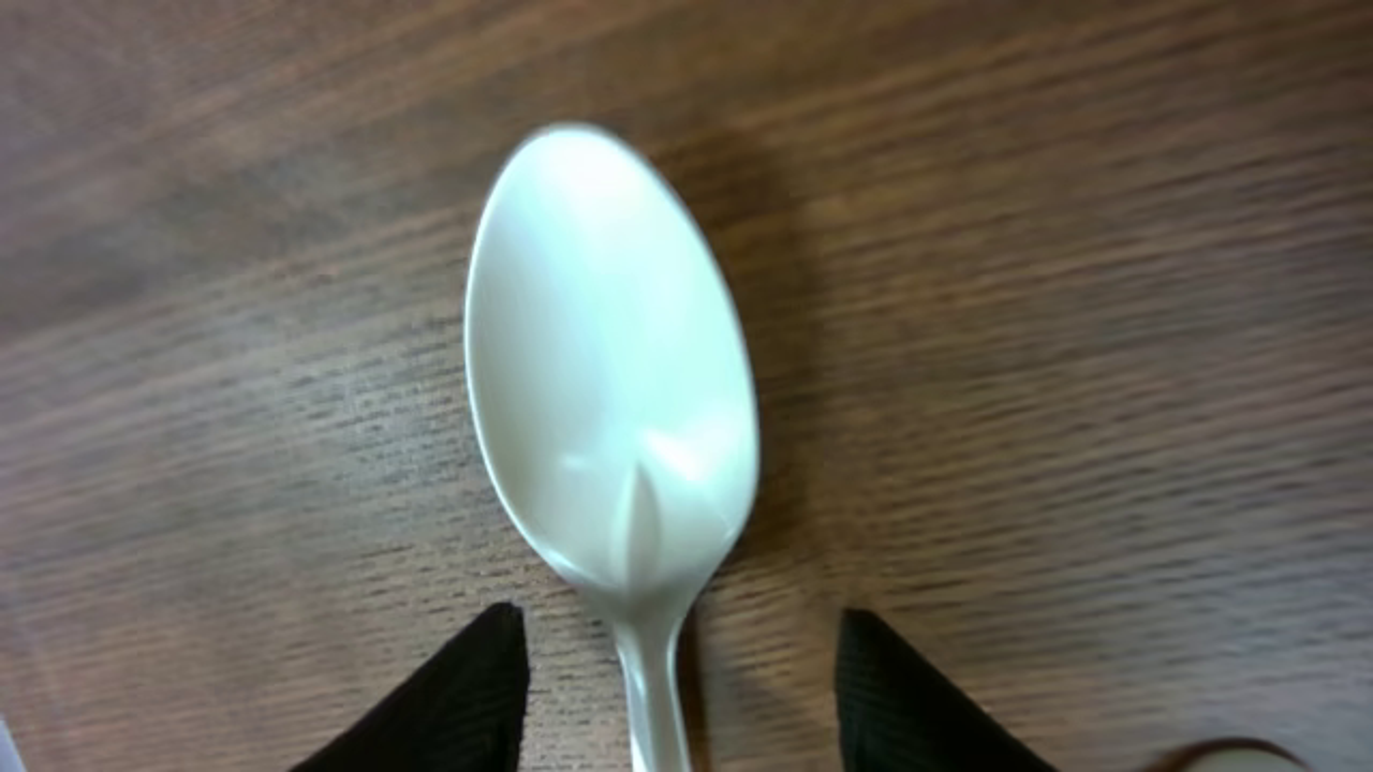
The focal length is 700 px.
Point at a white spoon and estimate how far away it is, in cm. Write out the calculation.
Pixel: (608, 361)
Edge pixels: (489, 472), (757, 422)
Size in the image = √((757 - 489)² + (472 - 422)²) = 273 px
Physical size ≈ 3.6 cm
Depth = focal length · physical size / size in the image = 700 · 3.6 / 273 = 9.2 cm
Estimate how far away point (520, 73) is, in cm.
9.5
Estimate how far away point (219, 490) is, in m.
0.114
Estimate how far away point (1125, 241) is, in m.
0.085
